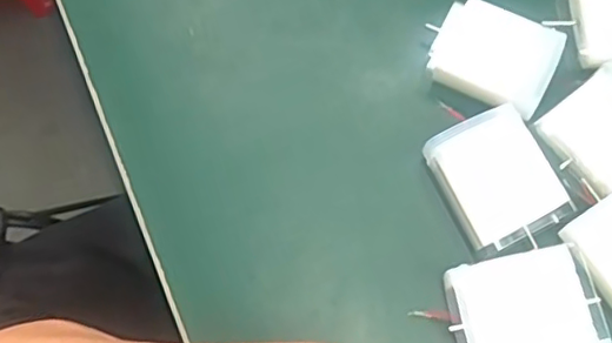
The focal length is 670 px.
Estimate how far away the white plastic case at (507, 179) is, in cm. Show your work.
Edge pixels: (464, 120), (530, 238)
Physical span ≈ 5.4 cm
Span in the image = sqrt((530 - 464)^2 + (238 - 120)^2) = 135 px
Depth = focal length * physical span / span in the image = 670 * 5.4 / 135 = 26.8 cm
